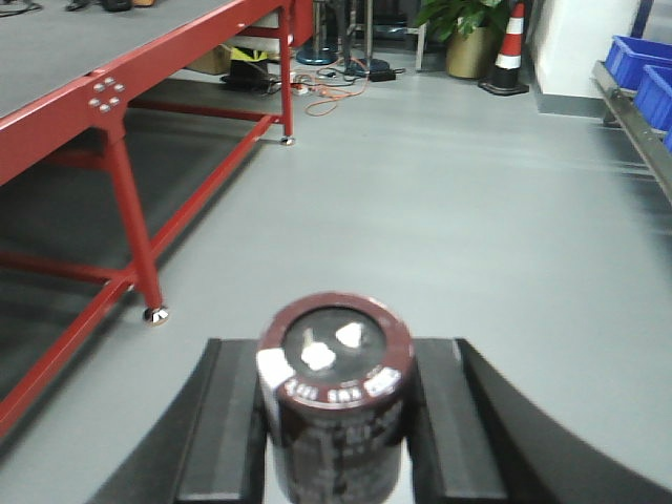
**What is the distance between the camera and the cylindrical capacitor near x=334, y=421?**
around 0.09 m

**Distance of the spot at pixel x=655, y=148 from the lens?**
around 1.91 m

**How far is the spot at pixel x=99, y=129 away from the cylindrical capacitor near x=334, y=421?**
around 1.28 m

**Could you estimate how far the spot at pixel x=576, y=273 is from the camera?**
around 1.82 m

